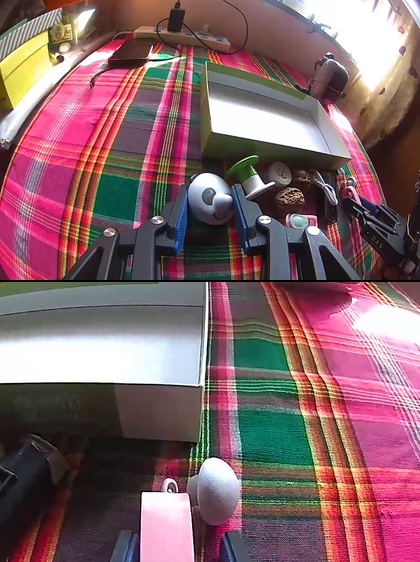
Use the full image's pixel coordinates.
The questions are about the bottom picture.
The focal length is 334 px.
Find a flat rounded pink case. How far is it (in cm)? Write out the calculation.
Location: (166, 553)
Edges: (140, 552), (194, 552)
Span in the image = 194 - 140 = 54 px
Physical span ≈ 1.8 cm
Distance = focal length * physical span / span in the image = 334 * 1.8 / 54 = 11.1 cm
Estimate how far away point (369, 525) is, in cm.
13.0
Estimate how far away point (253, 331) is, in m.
0.227
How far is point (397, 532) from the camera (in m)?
0.127
